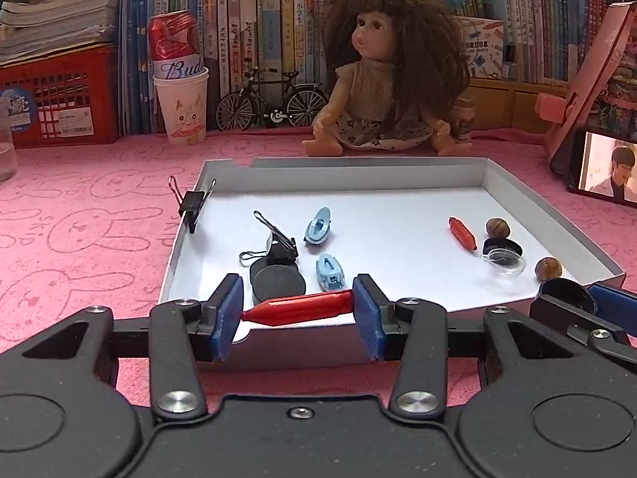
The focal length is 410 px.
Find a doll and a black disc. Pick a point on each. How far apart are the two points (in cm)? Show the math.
Doll: pixel (392, 41), depth ≈ 48.1 cm
Black disc: pixel (277, 281), depth ≈ 24.9 cm
Gap across the image ≈ 27.3 cm
Depth gap = 48.1 - 24.9 = 23.2 cm
Straight-line distance = sqrt(gap across the image^2 + depth gap^2) = sqrt(27.3^2 + 23.2^2) = 35.8 cm
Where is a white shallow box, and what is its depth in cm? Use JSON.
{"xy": [392, 207], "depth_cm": 37.8}
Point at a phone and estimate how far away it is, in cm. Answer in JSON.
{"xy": [635, 175], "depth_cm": 38.2}
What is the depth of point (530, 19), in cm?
56.9
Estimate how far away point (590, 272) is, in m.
0.25
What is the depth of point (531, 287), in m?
0.26
